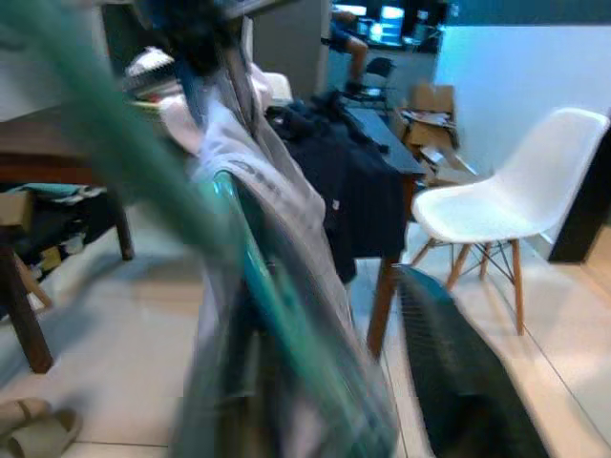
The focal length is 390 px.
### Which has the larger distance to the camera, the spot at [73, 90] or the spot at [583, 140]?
the spot at [583, 140]

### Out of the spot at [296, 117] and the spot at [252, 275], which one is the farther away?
the spot at [296, 117]

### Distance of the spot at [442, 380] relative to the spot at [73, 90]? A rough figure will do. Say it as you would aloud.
nine centimetres

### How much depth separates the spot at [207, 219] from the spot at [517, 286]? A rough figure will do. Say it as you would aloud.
one hundred fourteen centimetres

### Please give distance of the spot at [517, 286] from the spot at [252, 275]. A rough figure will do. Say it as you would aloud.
one hundred thirty-six centimetres

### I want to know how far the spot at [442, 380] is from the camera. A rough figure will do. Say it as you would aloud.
seven centimetres

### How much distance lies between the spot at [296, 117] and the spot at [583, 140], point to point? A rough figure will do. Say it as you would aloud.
eighty-four centimetres

